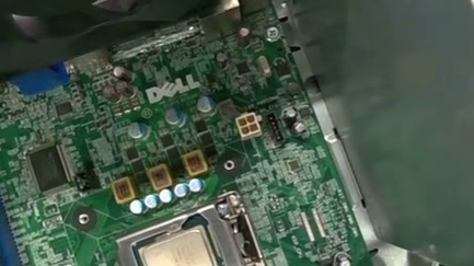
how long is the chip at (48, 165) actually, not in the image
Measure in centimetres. 2.2 cm
